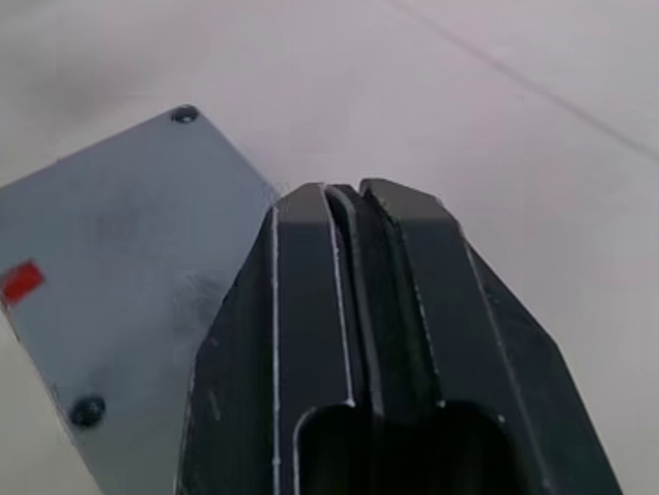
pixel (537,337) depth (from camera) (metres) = 0.069
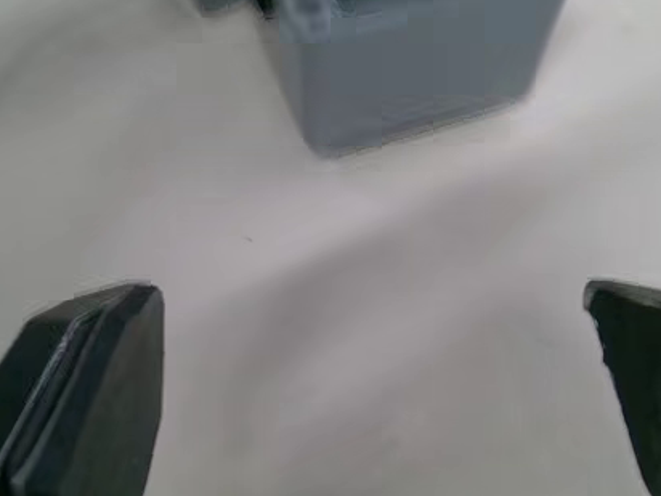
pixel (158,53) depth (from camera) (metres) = 0.208
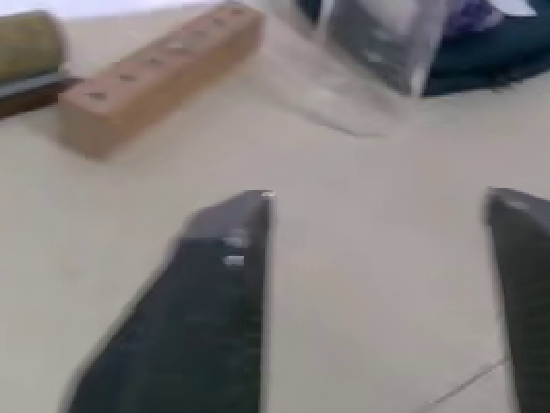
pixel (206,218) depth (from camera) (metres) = 0.087
